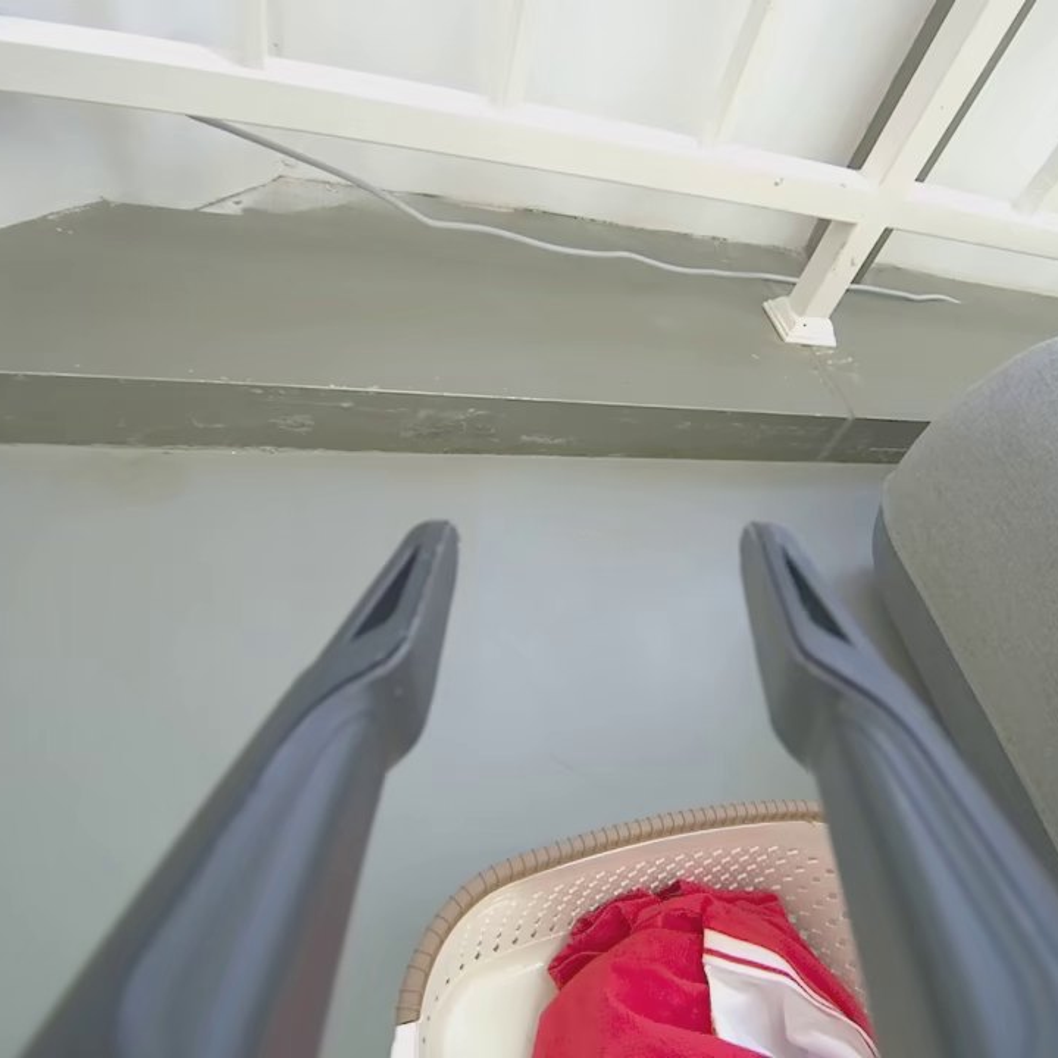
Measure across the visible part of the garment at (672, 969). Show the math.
True size ≈ 15.6 cm
Opposite edges: (548, 969), (826, 969)
Size in the image = 826 - 548 = 278 px
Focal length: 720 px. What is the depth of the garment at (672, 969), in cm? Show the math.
Distance = focal length * true size / size in the image = 720 * 15.6 / 278 = 40.4 cm
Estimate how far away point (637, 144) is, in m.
0.588
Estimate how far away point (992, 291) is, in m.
1.028
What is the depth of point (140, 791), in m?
0.418
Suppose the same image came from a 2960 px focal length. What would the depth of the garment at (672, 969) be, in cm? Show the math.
Distance = focal length * true size / size in the image = 2960 * 15.6 / 278 = 166.1 cm
